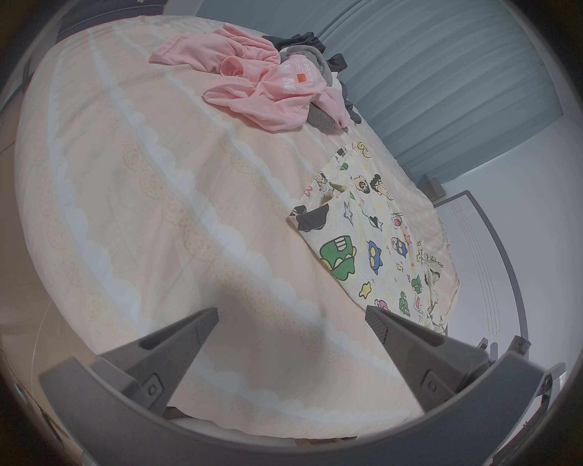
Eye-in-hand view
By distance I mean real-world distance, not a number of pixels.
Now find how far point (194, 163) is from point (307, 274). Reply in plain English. distance from point (307, 274) to point (194, 163) is roughly 134 millimeters
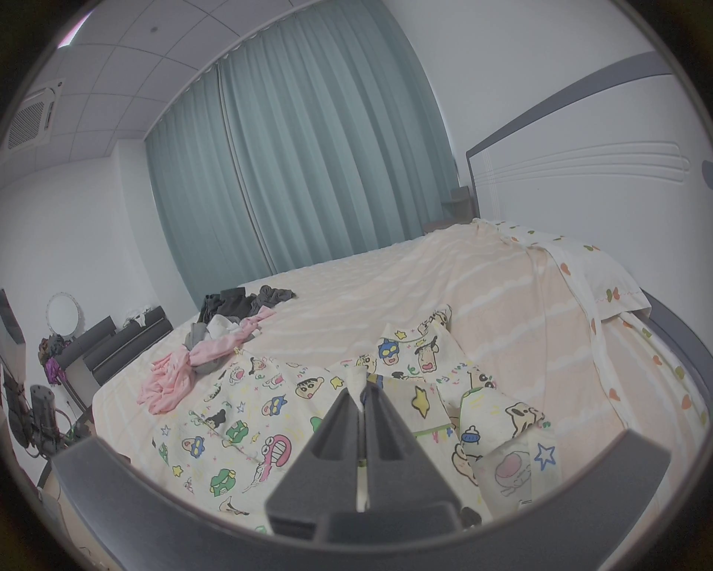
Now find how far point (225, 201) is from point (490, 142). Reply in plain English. distance from point (490, 142) to point (225, 201) is roughly 2084 millimeters
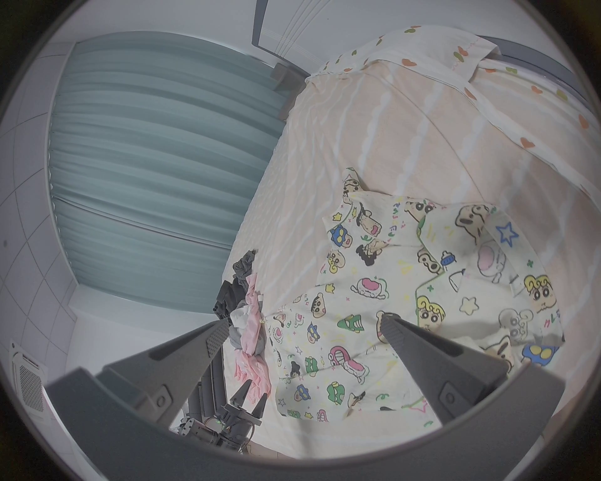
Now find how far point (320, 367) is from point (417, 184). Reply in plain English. distance from point (417, 184) to point (320, 367) is roughly 372 millimeters
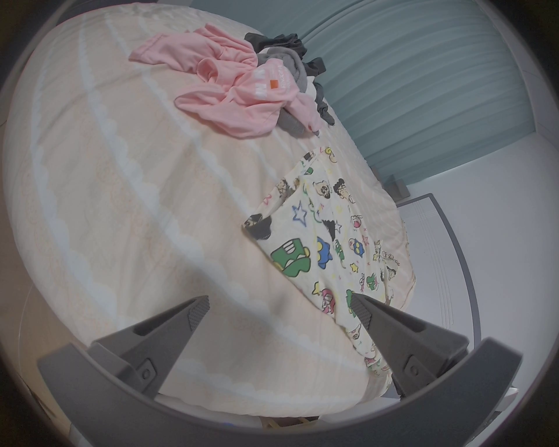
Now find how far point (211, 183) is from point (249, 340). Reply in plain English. distance from point (249, 340) to point (211, 183) is roughly 158 millimeters
